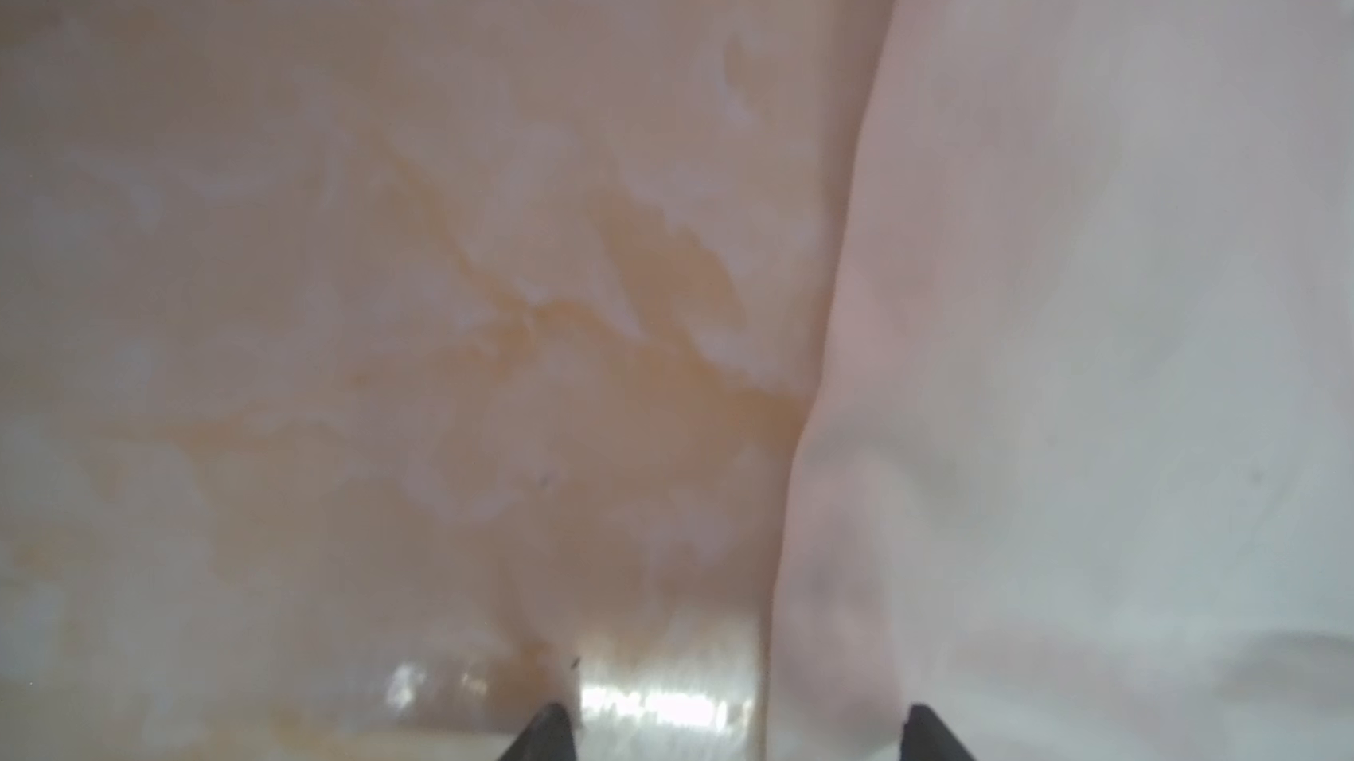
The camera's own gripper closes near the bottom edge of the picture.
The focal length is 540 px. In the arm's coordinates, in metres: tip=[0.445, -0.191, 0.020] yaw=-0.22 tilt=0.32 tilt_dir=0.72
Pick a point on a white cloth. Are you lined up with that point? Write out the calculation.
White cloth: pixel (1153, 523)
Going straight down, the gripper lands at: (723, 712)
Gap right in the picture ≈ 0.082 m
Gap up in the picture ≈ 0.033 m
Picture right, in the arm's axes = (cos(yaw), sin(yaw)) = (cos(-0.22), sin(-0.22)) = (0.976, -0.218)
Picture up, in the arm's axes = (-sin(yaw), cos(yaw)) = (0.218, 0.976)
Move = gap right × picture right + gap up × picture up = 0.082 × (0.976, -0.218) + 0.033 × (0.218, 0.976) = (0.087, 0.014) m
Goal = tip + move = (0.445, -0.191) + (0.087, 0.014) = (0.532, -0.177) m
Length of the move = √(0.087² + 0.014²) = 0.088 m
Lined up (within 0.02 m)? 0.088 ≥ 0.02, so no
